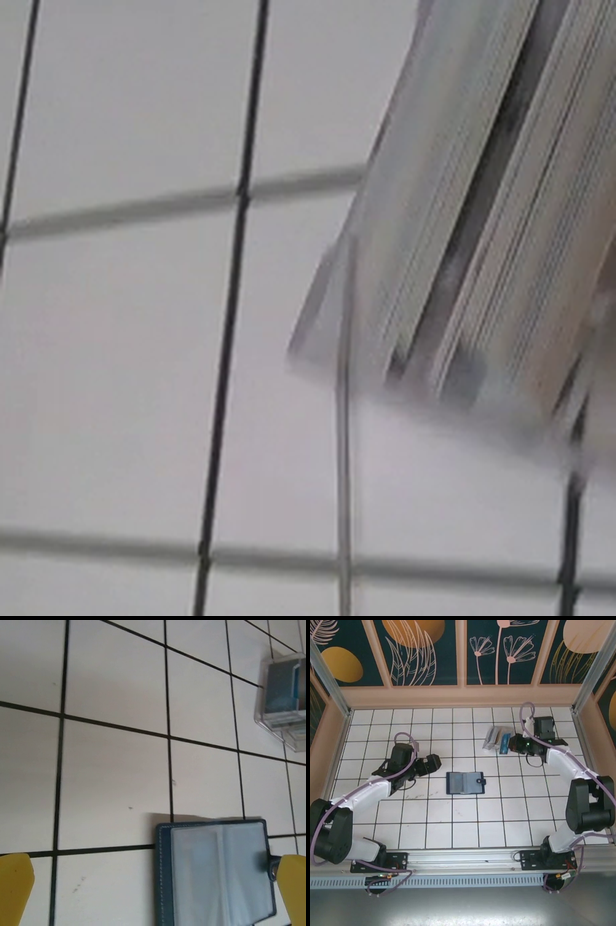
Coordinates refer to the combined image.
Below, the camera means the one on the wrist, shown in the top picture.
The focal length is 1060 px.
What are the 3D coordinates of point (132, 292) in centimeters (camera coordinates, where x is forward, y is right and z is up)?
(31.4, -5.1, 0.4)

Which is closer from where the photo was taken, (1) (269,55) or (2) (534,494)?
(2) (534,494)

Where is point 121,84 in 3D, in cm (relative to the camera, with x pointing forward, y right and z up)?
(34.1, -5.8, 6.8)

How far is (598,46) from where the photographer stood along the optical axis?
0.611 ft

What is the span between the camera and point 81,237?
0.333 meters

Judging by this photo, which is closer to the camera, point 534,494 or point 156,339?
point 534,494

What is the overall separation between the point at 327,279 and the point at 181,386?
5.4 centimetres

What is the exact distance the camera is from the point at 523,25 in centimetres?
19.8

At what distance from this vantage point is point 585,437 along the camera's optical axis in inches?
8.87

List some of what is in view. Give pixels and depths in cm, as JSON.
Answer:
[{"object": "card", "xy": [590, 140], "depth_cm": 18.3}]

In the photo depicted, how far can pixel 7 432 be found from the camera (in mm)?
330

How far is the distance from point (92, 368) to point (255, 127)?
0.278 feet

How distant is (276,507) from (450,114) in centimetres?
11.1

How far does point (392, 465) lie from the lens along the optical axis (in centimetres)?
25.0

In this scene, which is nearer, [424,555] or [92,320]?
[424,555]

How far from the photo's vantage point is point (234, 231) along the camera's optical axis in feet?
0.978

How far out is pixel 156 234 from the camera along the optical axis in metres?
0.315

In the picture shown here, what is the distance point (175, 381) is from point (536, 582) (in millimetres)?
120
